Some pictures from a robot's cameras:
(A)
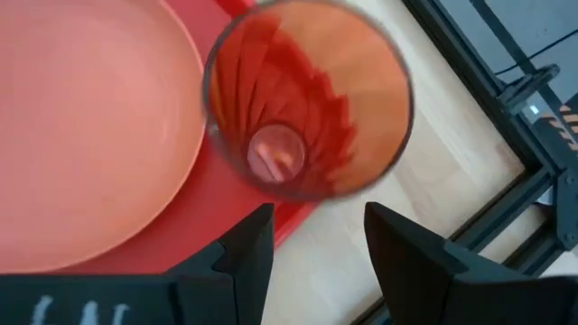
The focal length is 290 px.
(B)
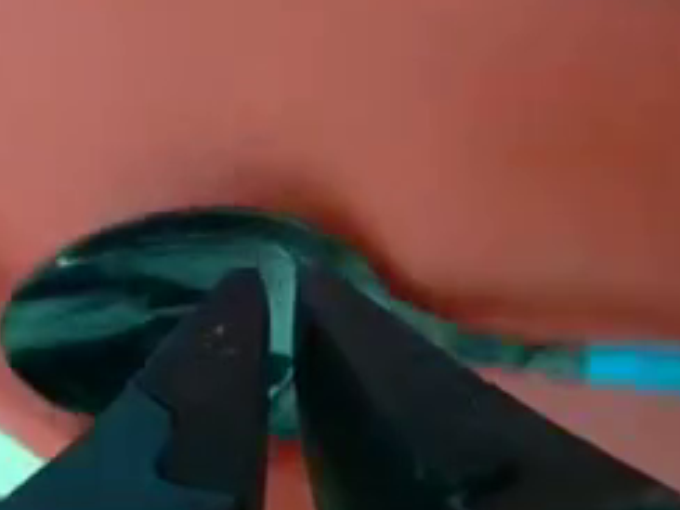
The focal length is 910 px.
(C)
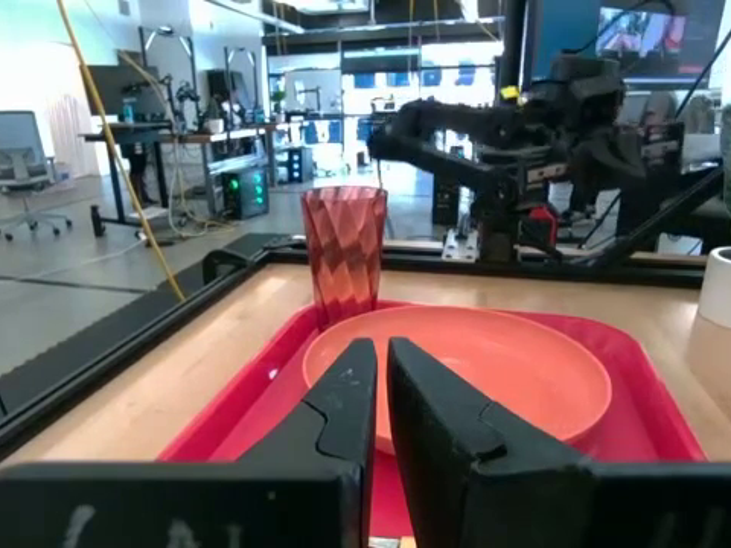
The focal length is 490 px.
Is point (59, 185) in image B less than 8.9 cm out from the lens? no
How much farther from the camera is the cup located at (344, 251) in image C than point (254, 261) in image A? 42.9 cm
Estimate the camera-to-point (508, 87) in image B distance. about 12.7 cm
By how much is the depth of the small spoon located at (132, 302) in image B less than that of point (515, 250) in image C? 59.4 cm
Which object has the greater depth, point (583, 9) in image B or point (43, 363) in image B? point (43, 363) in image B
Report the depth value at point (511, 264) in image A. about 29.0 cm
